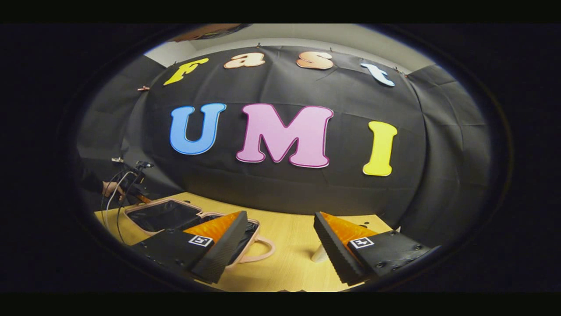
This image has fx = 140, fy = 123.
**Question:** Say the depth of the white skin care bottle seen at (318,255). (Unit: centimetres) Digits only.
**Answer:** 28.2

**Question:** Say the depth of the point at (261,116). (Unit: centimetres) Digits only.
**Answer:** 53.7

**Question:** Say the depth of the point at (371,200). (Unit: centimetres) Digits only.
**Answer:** 51.6

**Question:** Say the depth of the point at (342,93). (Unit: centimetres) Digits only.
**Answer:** 50.7

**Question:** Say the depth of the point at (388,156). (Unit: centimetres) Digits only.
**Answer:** 48.7

